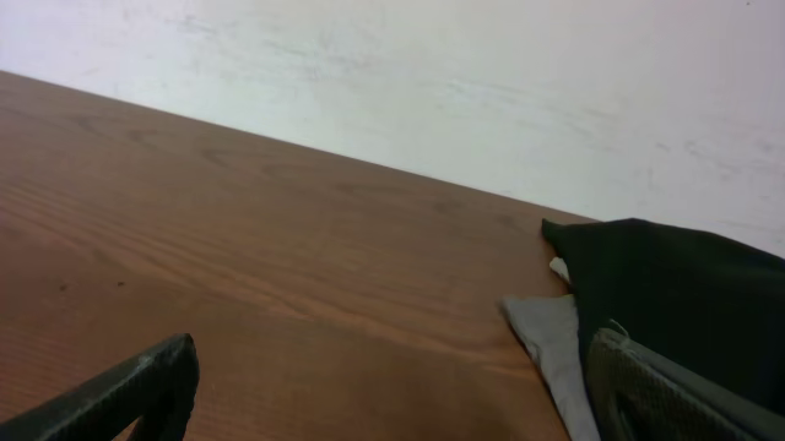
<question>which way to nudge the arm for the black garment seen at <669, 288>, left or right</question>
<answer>right</answer>
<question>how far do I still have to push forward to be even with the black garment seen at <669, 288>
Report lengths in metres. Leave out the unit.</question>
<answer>0.249</answer>
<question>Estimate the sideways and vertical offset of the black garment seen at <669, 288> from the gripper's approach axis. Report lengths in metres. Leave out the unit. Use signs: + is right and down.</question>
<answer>0.269, 0.148</answer>
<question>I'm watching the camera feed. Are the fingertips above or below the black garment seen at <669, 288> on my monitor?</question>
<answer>below</answer>
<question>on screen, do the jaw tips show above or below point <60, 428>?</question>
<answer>above</answer>
